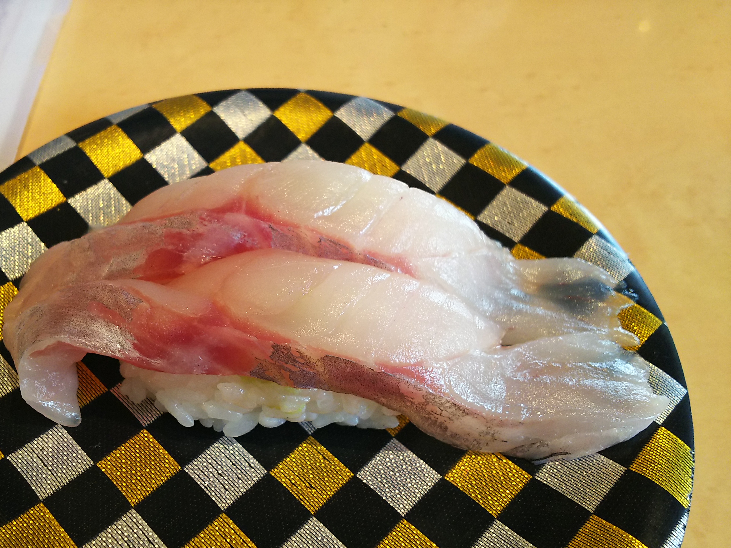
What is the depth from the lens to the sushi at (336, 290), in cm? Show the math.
Edges: (5, 319), (647, 365)
Actual span across the line of sight ~ 12.1 cm
Apparent span = sqrt((647 - 5)**2 + (365 - 319)**2) = 644 px
Focal length ~ 650 px
Distance = focal length * actual span / apparent span = 650 * 12.1 / 644 = 12.2 cm
